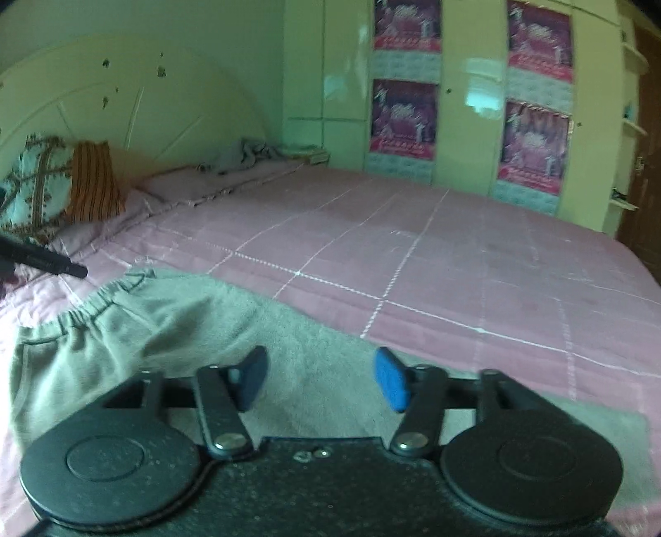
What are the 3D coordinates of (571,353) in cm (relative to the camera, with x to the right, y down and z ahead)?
(33.9, 9.9, 31.5)

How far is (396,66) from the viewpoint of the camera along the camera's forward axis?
1.461 m

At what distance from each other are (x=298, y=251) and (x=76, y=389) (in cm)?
47.6

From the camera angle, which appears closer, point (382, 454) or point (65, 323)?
point (382, 454)

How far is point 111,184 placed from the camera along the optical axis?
75.3cm

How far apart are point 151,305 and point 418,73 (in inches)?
71.23

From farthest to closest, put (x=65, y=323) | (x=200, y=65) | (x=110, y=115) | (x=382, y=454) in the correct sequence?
(x=200, y=65), (x=110, y=115), (x=65, y=323), (x=382, y=454)

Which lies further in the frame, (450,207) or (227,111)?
(227,111)

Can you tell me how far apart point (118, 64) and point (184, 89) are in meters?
0.368

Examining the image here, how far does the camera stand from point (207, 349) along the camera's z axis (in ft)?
1.106

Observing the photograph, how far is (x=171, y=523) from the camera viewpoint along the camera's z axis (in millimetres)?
33

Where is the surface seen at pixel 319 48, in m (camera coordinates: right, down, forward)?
(-0.034, -1.490, 1.546)

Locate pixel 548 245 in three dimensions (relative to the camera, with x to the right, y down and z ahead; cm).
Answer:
(61.2, -9.9, 67.8)

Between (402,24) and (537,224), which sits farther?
(402,24)

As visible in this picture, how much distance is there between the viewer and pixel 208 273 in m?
0.548

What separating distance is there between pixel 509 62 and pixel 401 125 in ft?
2.647

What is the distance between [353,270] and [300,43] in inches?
72.93

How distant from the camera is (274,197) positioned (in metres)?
0.948

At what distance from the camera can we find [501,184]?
1.549m

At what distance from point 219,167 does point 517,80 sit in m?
1.661

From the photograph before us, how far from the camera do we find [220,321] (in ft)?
1.253

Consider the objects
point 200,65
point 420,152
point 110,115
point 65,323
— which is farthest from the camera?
point 420,152

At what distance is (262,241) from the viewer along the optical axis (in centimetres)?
65.9
